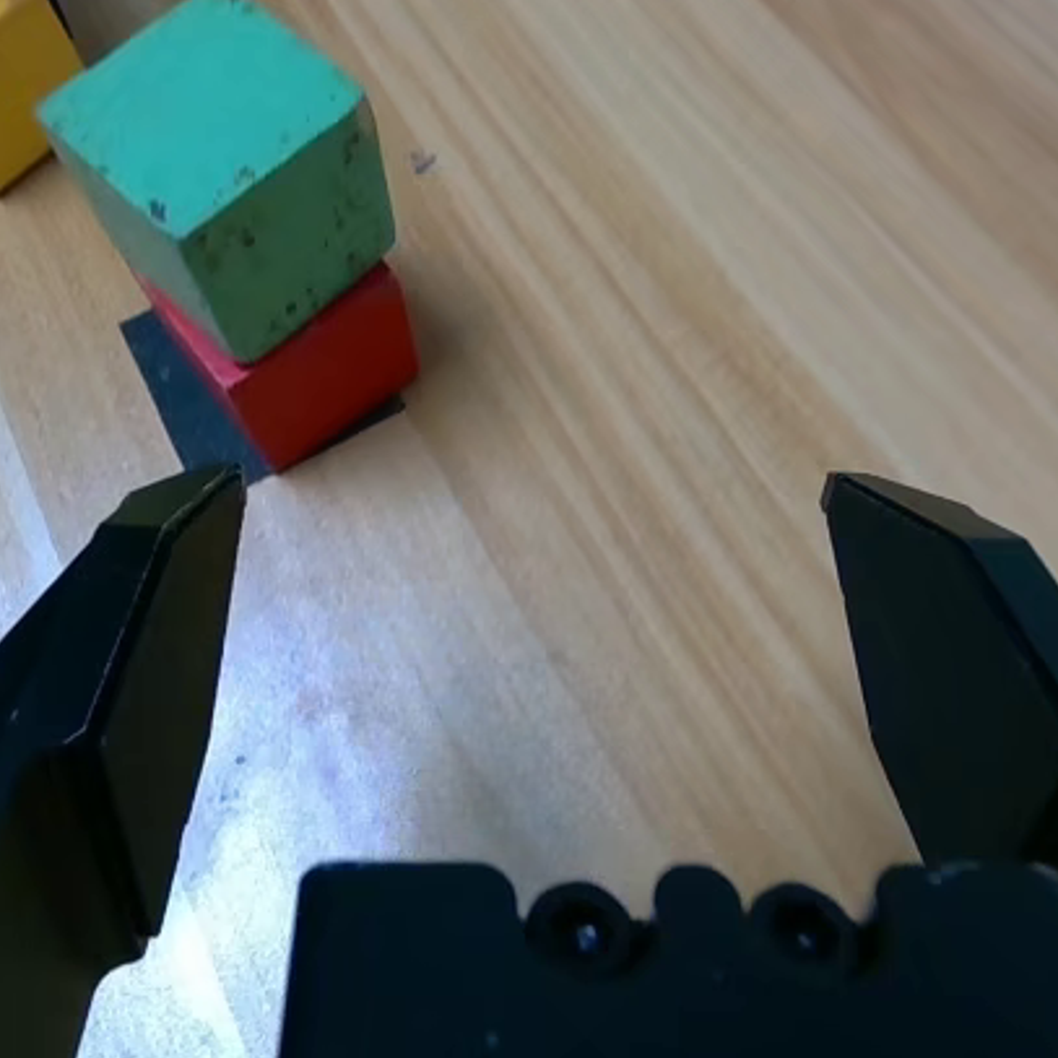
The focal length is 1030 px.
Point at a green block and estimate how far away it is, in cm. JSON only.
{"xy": [222, 154], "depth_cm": 16.5}
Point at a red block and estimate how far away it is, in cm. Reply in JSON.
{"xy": [349, 357], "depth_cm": 20.8}
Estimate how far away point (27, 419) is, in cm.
23.4
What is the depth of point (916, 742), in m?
0.104
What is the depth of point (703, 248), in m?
0.240
